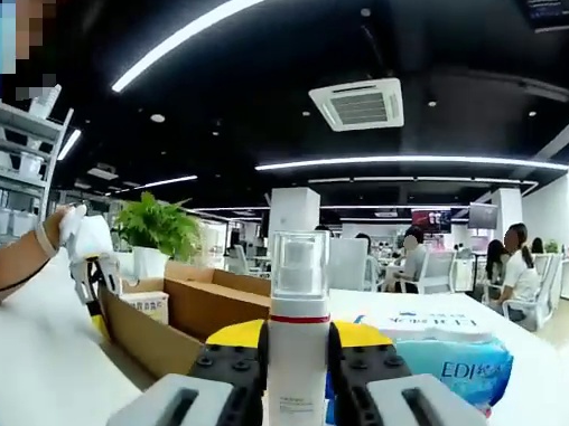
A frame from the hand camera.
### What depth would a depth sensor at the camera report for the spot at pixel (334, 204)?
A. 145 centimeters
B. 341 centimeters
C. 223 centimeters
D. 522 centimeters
D.

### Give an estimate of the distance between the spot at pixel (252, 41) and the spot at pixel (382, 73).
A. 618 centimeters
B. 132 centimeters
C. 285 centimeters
B.

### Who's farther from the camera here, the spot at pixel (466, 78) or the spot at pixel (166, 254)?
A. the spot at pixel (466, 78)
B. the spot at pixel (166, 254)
A.

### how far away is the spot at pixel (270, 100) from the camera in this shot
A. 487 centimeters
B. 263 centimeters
B.

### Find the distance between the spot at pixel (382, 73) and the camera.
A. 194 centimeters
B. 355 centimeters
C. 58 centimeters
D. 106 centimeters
A.

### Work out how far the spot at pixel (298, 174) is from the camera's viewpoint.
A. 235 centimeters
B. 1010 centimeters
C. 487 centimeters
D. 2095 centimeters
C.

